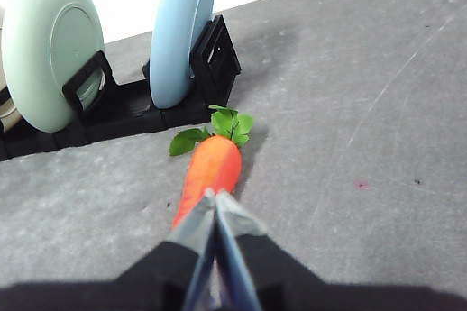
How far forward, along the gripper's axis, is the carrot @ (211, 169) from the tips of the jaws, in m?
0.168m.
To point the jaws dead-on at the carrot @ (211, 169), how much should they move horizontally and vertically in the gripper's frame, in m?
0.003m to the left, 0.075m down.
